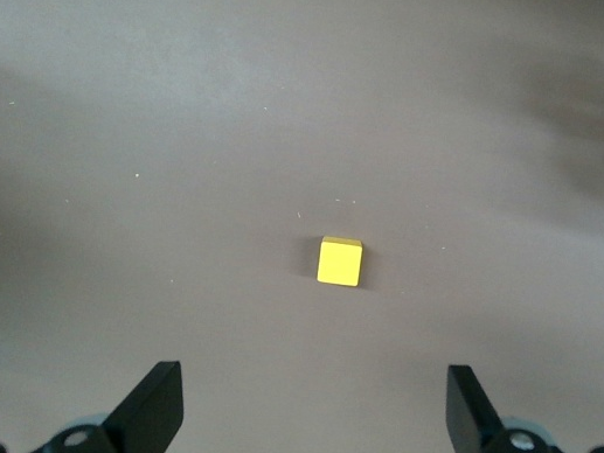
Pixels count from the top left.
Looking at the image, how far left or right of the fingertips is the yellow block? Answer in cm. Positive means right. 0.3
